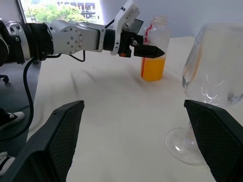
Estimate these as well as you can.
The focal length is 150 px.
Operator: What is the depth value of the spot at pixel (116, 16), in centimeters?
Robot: Roughly 32.2 centimeters.
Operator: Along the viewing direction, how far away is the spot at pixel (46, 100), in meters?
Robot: Roughly 0.332 meters.
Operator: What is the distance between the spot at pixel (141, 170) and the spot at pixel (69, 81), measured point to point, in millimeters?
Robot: Roughly 291 millimeters.
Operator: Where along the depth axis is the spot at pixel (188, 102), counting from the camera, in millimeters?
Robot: Roughly 102 millimeters.
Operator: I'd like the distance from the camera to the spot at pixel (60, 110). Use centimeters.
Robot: Roughly 7.7 centimeters.
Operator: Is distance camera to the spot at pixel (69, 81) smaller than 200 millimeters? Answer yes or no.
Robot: No.
